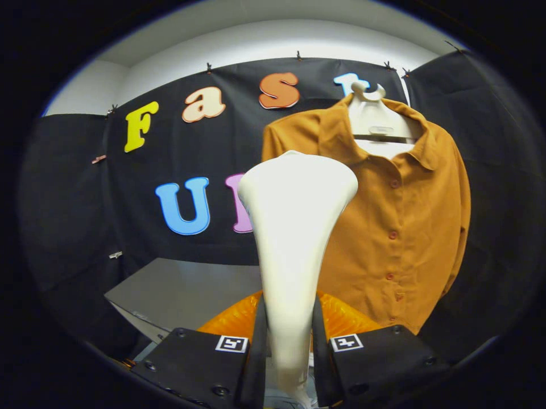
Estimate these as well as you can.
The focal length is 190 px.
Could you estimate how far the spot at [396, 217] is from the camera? 0.249 meters.
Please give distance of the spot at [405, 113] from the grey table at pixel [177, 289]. 0.694 meters.
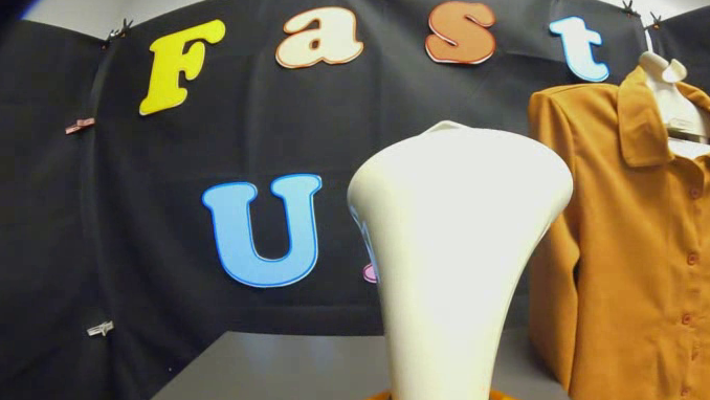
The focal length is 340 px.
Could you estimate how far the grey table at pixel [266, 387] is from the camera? 0.398 meters.
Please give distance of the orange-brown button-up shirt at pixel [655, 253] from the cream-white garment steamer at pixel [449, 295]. 0.379 meters.
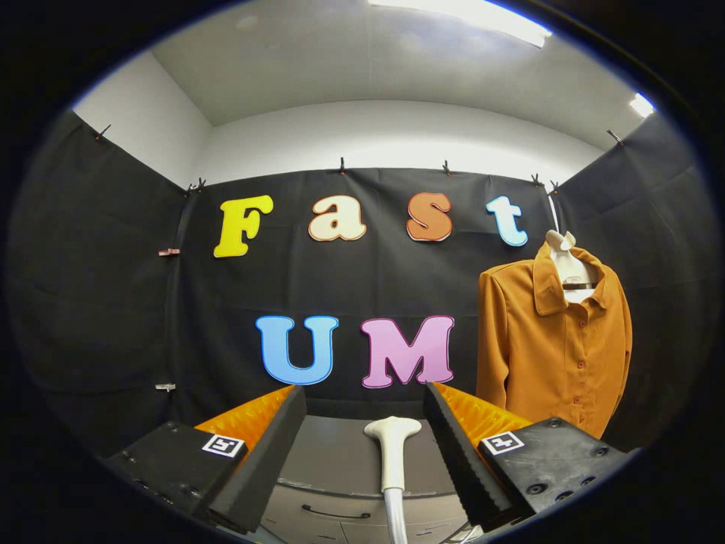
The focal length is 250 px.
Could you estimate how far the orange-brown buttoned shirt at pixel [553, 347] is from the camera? 0.348 meters.
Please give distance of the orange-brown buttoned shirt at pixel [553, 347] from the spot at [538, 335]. 0.049 meters.
